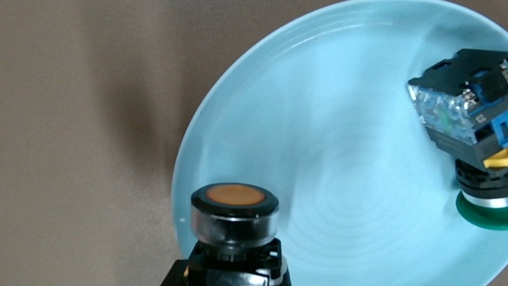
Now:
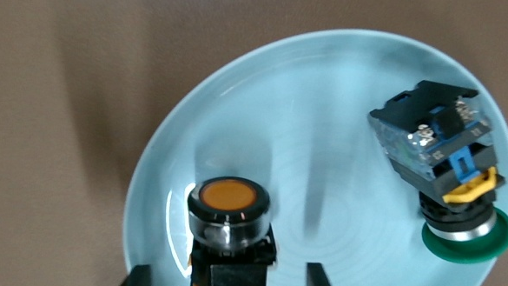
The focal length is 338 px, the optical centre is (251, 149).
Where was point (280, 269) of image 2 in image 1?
[315, 240]
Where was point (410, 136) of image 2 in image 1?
[453, 100]
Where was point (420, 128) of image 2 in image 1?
[463, 92]
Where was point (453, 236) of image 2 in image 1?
[491, 202]
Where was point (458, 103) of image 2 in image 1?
[502, 67]
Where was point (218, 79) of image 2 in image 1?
[262, 48]
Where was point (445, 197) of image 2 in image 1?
[485, 162]
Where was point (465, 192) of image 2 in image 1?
[506, 156]
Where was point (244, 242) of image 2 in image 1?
moved
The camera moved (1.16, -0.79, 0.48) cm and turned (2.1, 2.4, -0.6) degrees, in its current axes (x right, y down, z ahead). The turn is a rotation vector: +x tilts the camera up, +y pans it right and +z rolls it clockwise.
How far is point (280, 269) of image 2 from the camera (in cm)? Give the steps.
Match in image 1: (315, 240)
Lens distortion: small
With the camera's turn undone = (315, 240) rotated by (-2.1, -2.4, 0.6) degrees = (300, 253)
Disparity in x = 300 - 280 = 20 px
Pixels from centre = 300 - 251 = 49 px
Depth = (focal length × move right - pixels from centre × move ahead) / disparity = (338 × 1.16 - 49 × 0.48) / 20 = (392.08 - 23.52) / 20 = 368.56 / 20 = 18.4 cm
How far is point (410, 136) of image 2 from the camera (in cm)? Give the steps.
Match in image 1: (453, 100)
Lens distortion: small
With the camera's turn undone = (453, 100) rotated by (-2.1, -2.4, 0.6) degrees = (434, 116)
Disparity in x = 434 - 410 = 24 px
Pixels from centre = 434 - 251 = 183 px
Depth = (focal length × move right - pixels from centre × move ahead) / disparity = (338 × 1.16 - 183 × 0.48) / 24 = (392.08 - 87.84) / 24 = 304.24 / 24 = 12.7 cm
